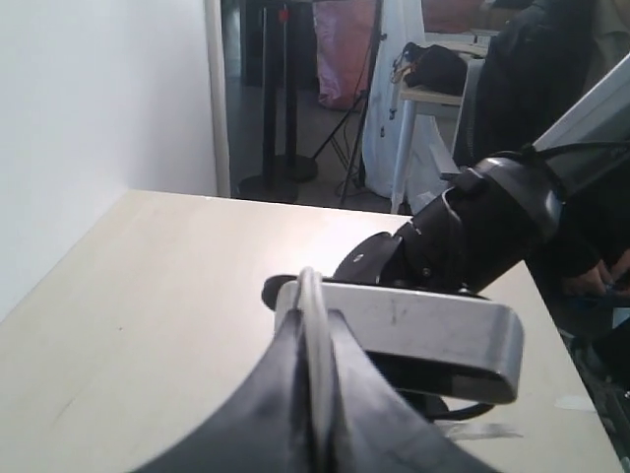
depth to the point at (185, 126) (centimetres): 114.4
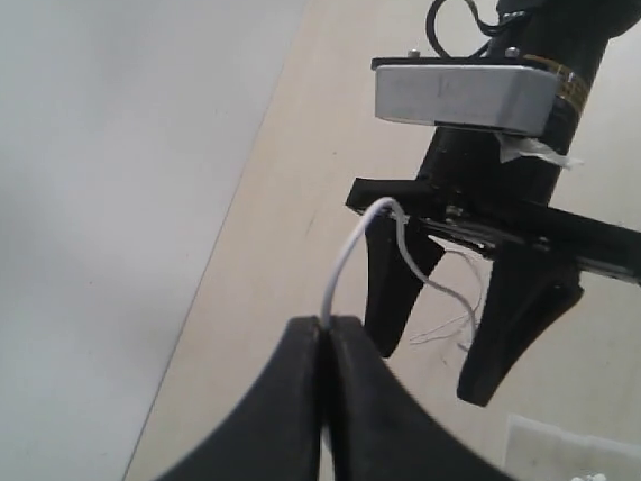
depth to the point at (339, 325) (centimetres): 11.2
